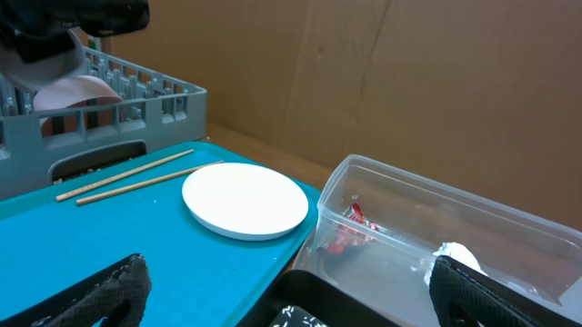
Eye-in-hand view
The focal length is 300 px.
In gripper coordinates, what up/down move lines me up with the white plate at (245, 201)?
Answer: 6.7in down
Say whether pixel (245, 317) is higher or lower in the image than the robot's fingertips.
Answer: lower
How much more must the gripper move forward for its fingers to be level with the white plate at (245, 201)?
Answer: around 12.3in
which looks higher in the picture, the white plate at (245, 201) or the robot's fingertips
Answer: the white plate at (245, 201)
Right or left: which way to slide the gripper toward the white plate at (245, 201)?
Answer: left
